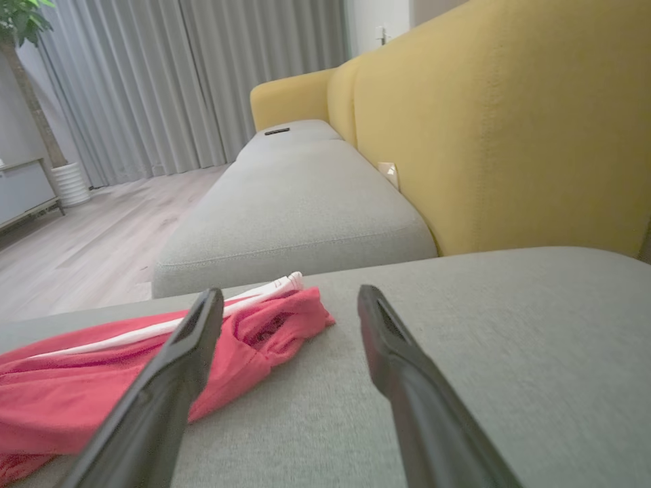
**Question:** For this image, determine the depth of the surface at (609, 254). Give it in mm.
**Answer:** About 424 millimetres

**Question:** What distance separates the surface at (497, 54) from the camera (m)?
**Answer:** About 0.475 metres

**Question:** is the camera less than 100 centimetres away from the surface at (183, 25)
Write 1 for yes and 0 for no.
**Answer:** 0

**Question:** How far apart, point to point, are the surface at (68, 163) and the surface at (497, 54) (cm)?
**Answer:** About 367.4 centimetres

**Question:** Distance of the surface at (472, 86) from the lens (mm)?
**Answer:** About 506 millimetres

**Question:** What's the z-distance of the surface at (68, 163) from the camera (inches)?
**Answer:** About 116.2 inches

